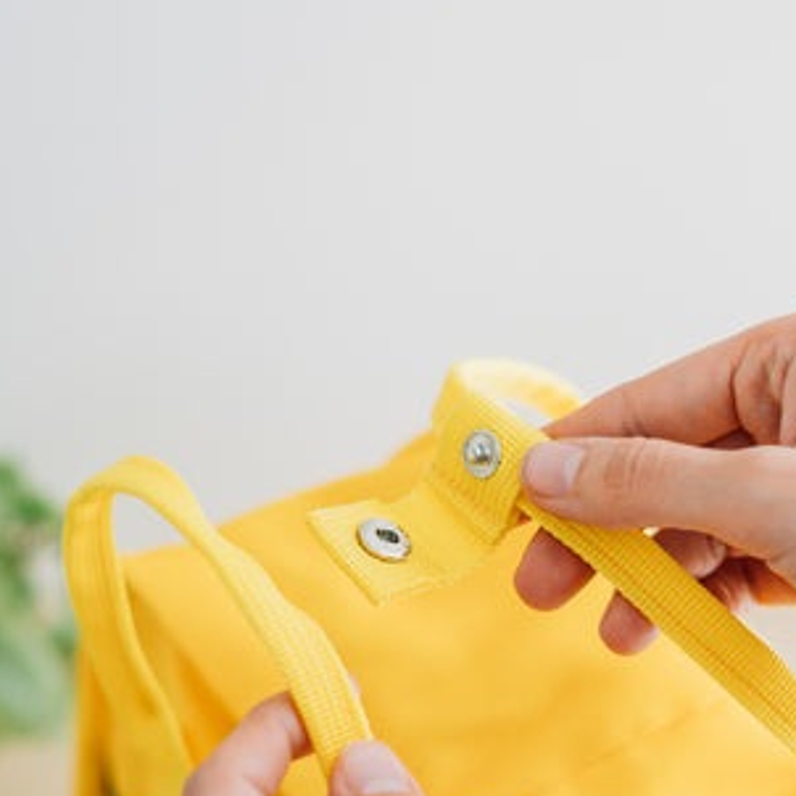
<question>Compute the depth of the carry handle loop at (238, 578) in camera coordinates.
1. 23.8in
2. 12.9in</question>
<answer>1</answer>
